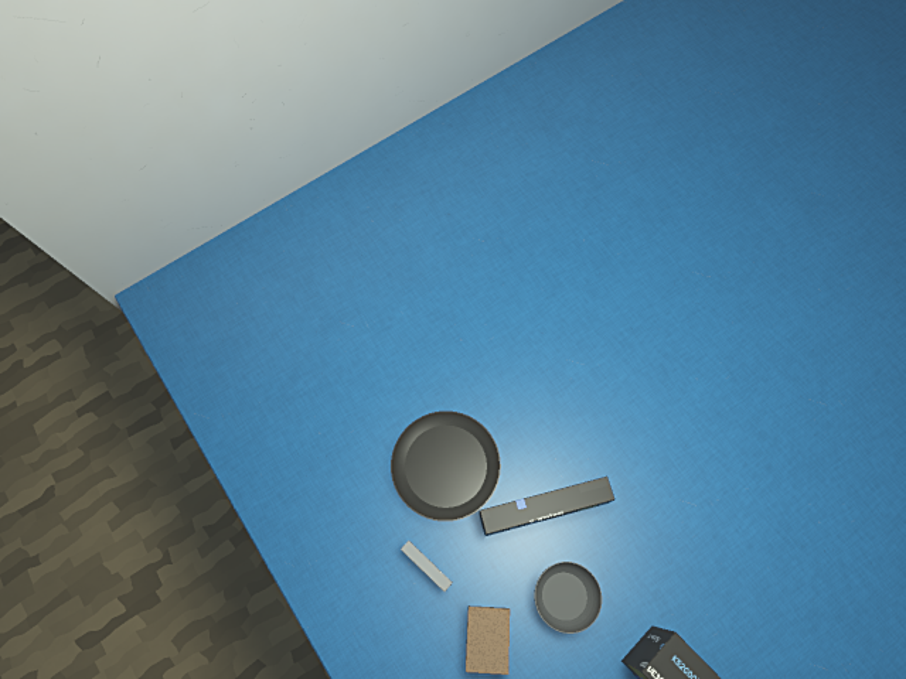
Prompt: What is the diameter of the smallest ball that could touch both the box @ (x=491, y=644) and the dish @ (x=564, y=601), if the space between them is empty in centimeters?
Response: 3

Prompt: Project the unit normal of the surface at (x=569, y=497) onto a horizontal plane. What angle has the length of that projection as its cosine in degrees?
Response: 90

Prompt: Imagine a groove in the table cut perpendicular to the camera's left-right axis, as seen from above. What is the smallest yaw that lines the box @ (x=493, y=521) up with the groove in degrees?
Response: 78

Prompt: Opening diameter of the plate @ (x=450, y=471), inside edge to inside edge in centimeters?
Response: 13

